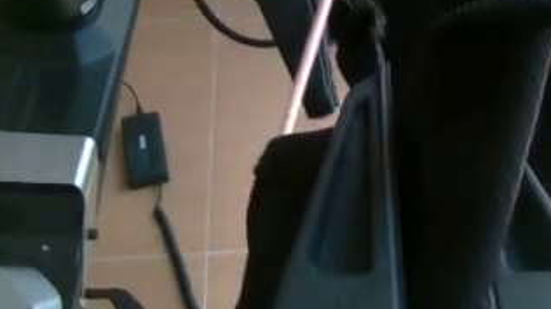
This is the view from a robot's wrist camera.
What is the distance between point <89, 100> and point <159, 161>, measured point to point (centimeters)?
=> About 93.2 cm
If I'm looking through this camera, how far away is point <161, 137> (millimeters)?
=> About 1518 mm
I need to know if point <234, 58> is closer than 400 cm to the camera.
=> Yes
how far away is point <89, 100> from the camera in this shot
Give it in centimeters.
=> About 54.8 cm
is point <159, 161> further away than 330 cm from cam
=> No
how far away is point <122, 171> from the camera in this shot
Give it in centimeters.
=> About 150.4 cm
